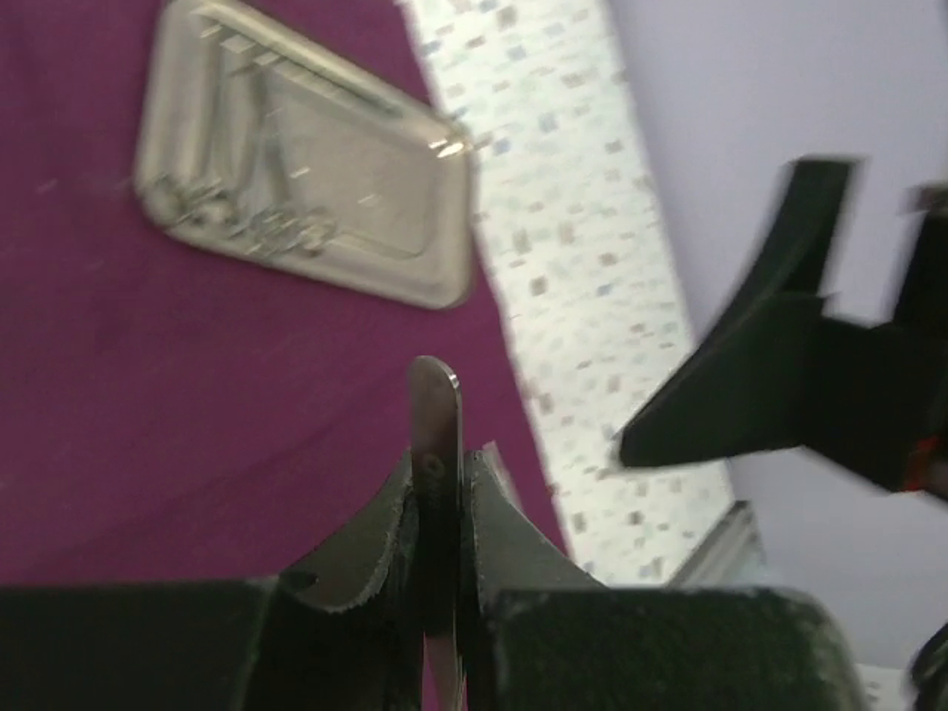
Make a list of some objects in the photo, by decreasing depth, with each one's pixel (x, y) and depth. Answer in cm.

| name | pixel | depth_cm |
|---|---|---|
| metal tray | [261, 144] | 36.8 |
| purple cloth | [169, 409] | 31.1 |

